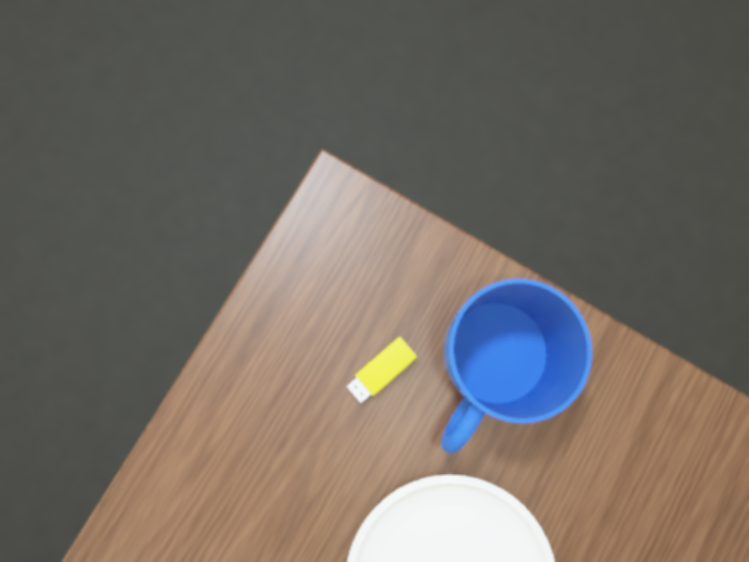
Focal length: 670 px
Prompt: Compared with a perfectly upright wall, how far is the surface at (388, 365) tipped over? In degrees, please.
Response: 90 deg.

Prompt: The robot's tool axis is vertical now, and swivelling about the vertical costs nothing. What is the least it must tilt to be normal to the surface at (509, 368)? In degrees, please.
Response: 0 deg.

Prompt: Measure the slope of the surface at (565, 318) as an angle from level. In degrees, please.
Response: 86 deg.

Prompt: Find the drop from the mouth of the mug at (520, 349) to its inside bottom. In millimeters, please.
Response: 67 millimeters.

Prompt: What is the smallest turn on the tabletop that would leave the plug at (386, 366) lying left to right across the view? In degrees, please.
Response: 41 deg.

